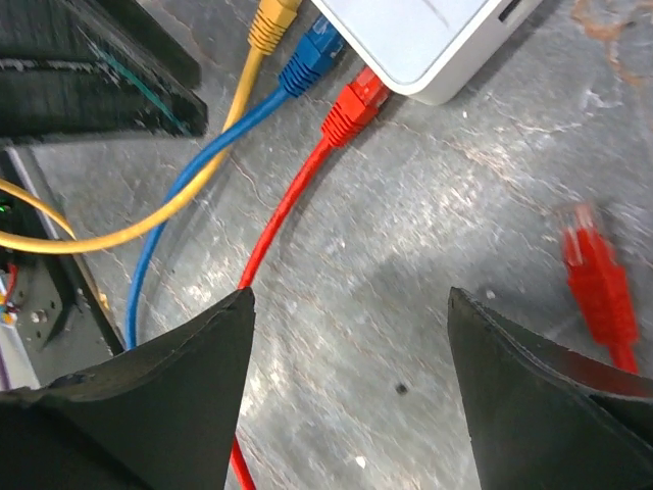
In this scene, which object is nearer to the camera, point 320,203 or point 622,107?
point 622,107

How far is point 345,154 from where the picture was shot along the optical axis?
0.593ft

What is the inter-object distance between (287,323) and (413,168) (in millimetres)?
95

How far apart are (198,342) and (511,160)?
0.110 meters

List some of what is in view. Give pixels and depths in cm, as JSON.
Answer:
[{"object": "loose red connector", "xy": [596, 281], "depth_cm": 12.0}]

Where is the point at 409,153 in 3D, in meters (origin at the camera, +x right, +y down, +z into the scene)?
(0.031, -0.034, 0.163)

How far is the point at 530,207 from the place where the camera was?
0.457 ft

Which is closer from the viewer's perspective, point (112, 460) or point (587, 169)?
point (112, 460)

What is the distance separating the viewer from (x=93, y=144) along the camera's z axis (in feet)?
0.992

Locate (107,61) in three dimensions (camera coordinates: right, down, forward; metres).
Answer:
(-0.069, -0.058, 0.143)

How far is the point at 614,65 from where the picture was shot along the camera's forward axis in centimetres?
12.2

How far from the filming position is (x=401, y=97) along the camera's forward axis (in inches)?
6.43

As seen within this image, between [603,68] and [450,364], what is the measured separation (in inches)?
4.29

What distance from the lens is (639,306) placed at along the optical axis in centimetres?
12.3

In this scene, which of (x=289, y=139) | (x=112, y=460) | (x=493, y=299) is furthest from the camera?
(x=289, y=139)

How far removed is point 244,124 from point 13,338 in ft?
1.137

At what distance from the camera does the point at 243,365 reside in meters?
0.136

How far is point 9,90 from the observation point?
5.49 inches
